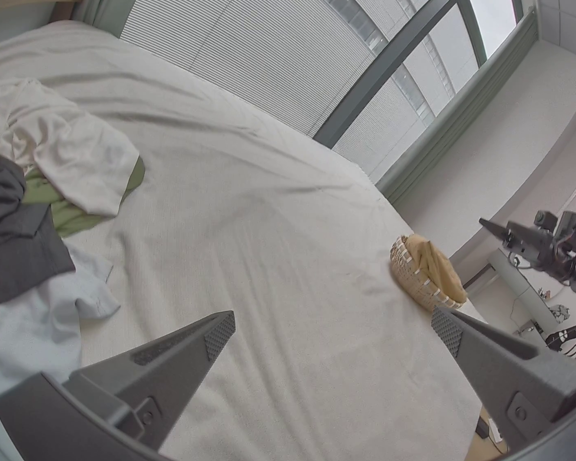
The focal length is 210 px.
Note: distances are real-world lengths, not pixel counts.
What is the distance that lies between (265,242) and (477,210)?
6.457 ft

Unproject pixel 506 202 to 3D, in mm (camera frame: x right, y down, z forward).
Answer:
(1819, -192, 1182)

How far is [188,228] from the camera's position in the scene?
0.288 m

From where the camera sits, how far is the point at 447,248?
157.2cm

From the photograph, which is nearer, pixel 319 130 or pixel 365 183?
pixel 365 183

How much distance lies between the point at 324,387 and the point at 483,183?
2071 millimetres

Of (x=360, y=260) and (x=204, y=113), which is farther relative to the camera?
(x=204, y=113)

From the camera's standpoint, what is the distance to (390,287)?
47.5 centimetres

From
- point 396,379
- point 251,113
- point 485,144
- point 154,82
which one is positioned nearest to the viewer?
point 396,379

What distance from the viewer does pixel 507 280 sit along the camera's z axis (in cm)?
134.9

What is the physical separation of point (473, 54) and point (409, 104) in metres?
0.882

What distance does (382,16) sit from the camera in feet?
2.712

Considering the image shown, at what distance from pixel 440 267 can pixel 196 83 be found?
1.042m

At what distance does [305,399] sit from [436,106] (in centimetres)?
204.7

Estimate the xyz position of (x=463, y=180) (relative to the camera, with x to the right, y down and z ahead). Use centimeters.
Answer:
(158.0, -43.2, 146.7)

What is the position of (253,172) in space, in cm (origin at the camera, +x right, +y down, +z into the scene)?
(-8.3, -13.4, 48.7)

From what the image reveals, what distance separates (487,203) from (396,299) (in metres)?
1.728

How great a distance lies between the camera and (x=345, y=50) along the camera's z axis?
983mm

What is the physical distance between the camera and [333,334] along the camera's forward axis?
301 millimetres

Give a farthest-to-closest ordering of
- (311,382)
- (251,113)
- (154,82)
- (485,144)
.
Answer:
1. (485,144)
2. (251,113)
3. (154,82)
4. (311,382)

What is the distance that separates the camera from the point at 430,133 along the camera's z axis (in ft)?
4.569

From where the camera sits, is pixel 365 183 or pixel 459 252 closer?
pixel 365 183

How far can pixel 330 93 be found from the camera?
1.197 meters
